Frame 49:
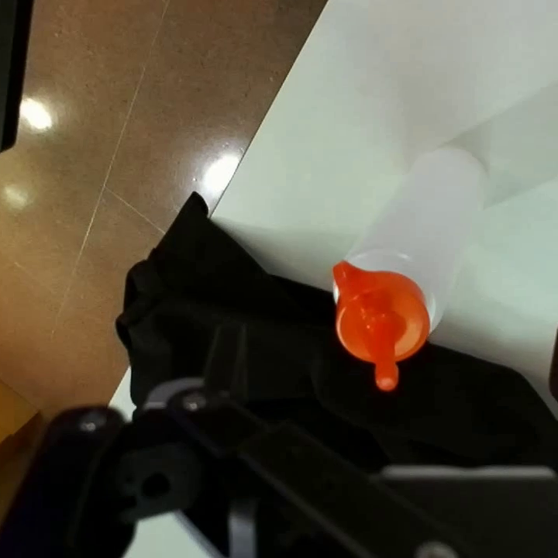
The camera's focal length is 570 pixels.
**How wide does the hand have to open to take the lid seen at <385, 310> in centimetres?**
4.2 cm

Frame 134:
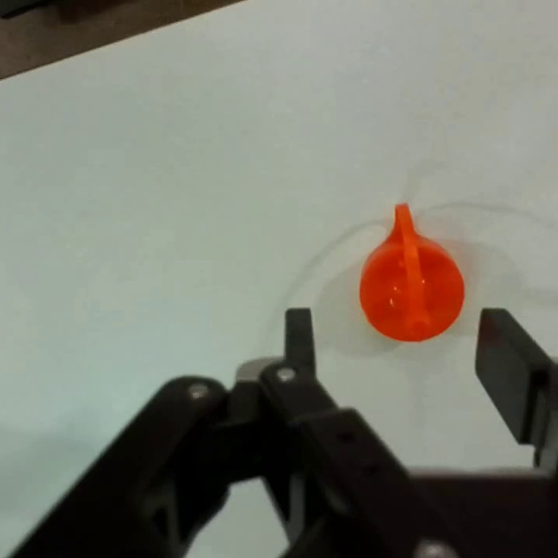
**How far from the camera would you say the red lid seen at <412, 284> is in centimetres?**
20.9 cm

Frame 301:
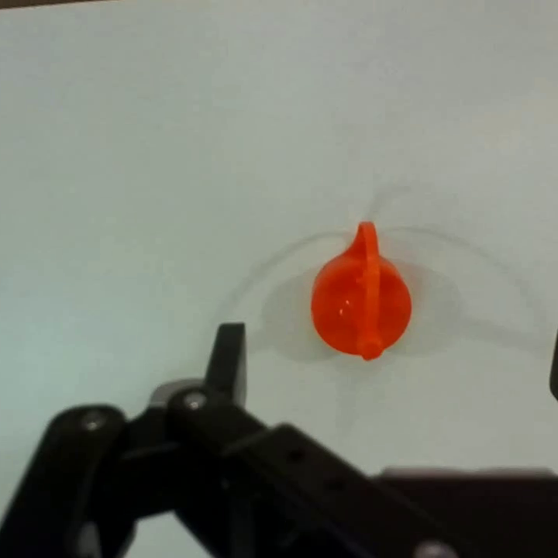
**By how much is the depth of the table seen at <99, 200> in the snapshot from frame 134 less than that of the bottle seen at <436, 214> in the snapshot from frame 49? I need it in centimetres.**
6.1 cm

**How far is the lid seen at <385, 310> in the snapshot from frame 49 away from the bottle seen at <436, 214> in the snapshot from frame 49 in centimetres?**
8.2 cm

